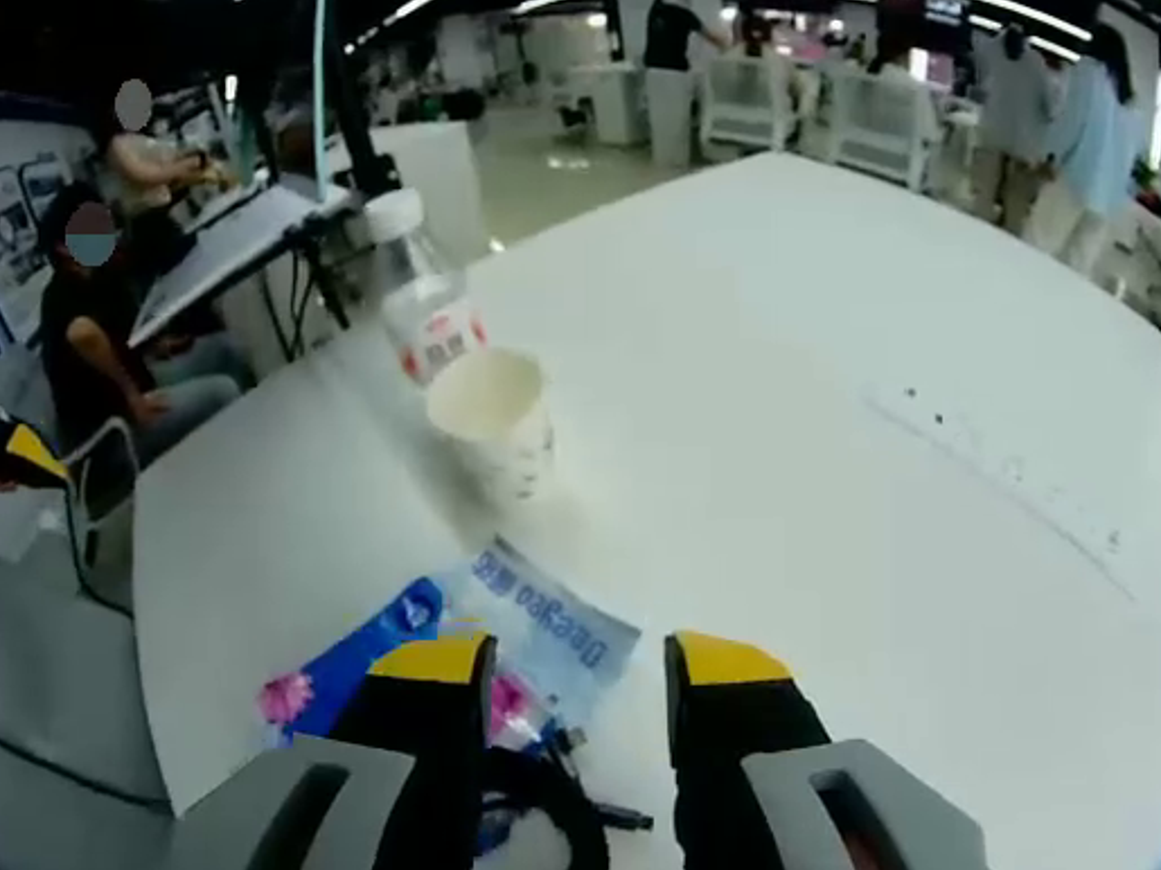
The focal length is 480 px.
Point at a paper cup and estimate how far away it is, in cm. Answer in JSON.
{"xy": [488, 397], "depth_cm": 26.4}
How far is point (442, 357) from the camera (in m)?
0.260
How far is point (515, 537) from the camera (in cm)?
28.3
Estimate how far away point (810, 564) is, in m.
0.243
